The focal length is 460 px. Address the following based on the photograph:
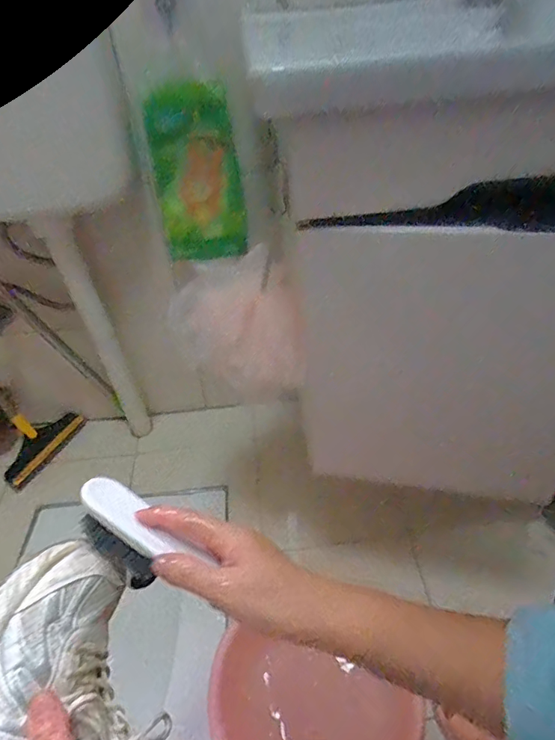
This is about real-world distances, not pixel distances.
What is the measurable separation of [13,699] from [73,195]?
73.4 cm

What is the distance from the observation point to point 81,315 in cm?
91.6

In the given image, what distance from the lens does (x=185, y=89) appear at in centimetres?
67.3

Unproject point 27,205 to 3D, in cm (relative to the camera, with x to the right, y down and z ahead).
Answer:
(-41.6, -27.4, 76.1)

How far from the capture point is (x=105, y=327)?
949 millimetres

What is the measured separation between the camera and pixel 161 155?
725 mm

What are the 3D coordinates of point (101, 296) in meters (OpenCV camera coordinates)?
(-0.351, -0.147, 0.911)

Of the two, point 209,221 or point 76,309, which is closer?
point 209,221

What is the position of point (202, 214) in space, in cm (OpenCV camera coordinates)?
(-12.8, -26.3, 77.7)

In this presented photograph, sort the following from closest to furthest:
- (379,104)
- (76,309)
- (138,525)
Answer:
1. (138,525)
2. (379,104)
3. (76,309)

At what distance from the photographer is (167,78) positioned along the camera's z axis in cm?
67.1

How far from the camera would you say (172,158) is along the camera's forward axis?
72.7cm

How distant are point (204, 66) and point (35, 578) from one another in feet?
2.24

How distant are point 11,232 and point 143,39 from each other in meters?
0.37

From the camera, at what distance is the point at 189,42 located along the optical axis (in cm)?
65.3

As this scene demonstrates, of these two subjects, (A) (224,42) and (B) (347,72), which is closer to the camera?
(B) (347,72)

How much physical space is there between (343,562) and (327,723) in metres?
0.29

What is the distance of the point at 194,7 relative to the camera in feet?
2.11

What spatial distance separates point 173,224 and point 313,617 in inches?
26.39

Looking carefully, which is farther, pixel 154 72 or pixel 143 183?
pixel 143 183

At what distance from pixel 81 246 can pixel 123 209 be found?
0.337 feet

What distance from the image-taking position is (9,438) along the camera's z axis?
1.04 metres

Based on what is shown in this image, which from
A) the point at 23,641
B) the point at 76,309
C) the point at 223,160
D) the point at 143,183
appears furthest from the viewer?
the point at 76,309
